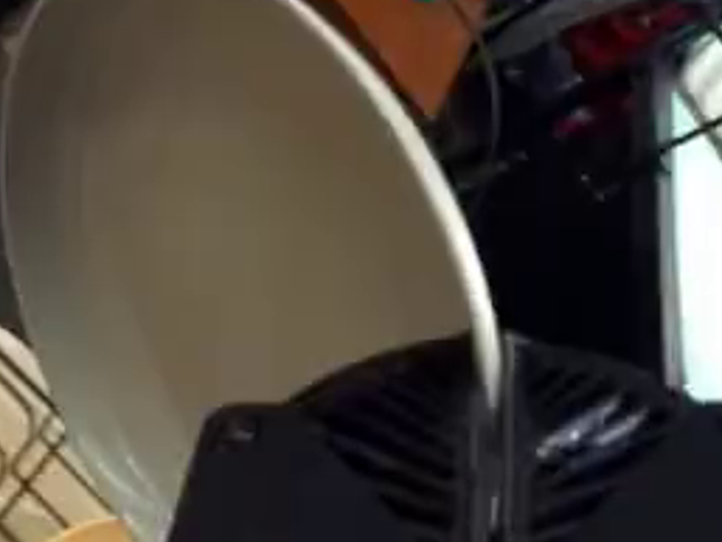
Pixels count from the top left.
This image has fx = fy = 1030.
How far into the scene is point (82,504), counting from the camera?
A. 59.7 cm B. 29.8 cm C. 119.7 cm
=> A. 59.7 cm
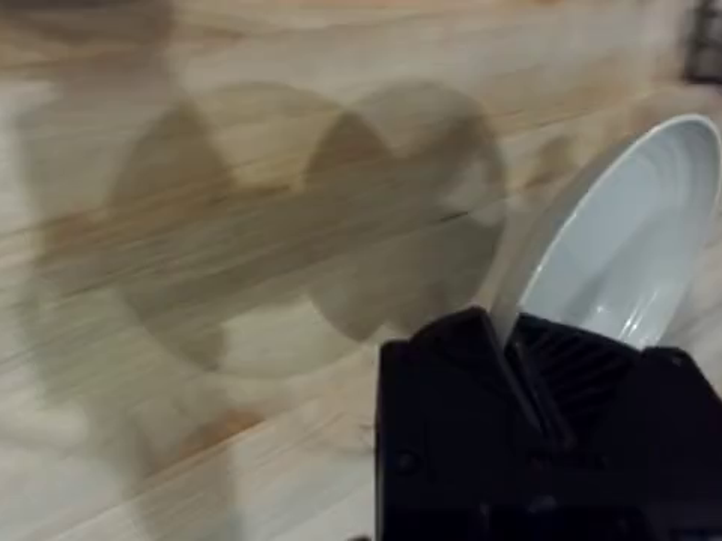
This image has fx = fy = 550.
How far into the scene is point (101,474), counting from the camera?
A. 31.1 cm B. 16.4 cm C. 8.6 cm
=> A. 31.1 cm
